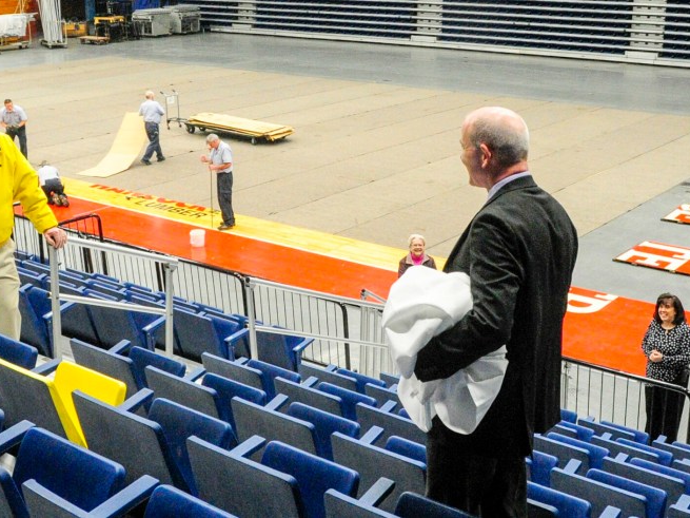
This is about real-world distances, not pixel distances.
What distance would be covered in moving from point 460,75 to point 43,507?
101 feet

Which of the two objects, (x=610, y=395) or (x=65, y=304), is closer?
(x=65, y=304)

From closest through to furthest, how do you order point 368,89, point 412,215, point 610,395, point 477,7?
point 610,395 < point 412,215 < point 368,89 < point 477,7

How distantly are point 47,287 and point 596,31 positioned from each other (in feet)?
99.6

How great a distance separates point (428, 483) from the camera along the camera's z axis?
3.70 meters

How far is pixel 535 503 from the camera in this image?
12.1ft

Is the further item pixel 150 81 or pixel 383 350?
pixel 150 81

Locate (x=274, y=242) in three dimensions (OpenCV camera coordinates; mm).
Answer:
(-1207, -288, 16527)

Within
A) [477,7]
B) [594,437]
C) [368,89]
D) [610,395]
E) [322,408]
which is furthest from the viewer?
[477,7]

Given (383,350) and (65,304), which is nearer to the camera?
(65,304)

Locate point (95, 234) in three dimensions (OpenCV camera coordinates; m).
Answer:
(-4.08, -0.40, 15.80)

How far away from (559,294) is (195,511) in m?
1.50

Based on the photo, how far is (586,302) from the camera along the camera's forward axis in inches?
541

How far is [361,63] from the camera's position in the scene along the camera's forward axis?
35.8 metres

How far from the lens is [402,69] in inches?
1360

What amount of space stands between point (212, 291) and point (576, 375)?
5784mm

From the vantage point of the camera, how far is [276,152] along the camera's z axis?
22822 millimetres

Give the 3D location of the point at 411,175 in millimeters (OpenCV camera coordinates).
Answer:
(1403, -1759, 20459)

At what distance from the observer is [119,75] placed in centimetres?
3375

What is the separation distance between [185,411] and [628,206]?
49.5ft

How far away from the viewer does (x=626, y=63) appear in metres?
35.0

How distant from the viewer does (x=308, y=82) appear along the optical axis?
104 ft

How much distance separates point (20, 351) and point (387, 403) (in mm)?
2695
